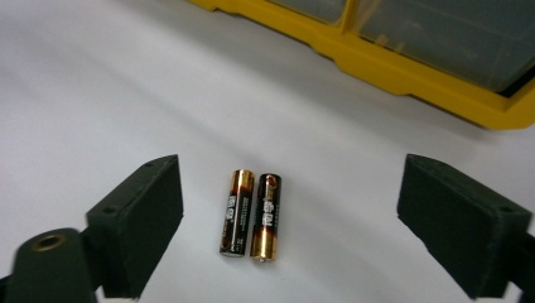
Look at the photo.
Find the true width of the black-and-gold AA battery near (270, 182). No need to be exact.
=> 13 millimetres
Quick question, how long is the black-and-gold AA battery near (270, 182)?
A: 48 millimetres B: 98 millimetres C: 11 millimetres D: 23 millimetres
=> A: 48 millimetres
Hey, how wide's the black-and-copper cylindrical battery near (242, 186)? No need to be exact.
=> 13 millimetres
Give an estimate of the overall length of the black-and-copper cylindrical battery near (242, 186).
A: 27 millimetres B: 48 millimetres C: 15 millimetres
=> B: 48 millimetres
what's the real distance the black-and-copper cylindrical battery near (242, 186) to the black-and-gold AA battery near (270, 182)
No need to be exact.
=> 16 millimetres
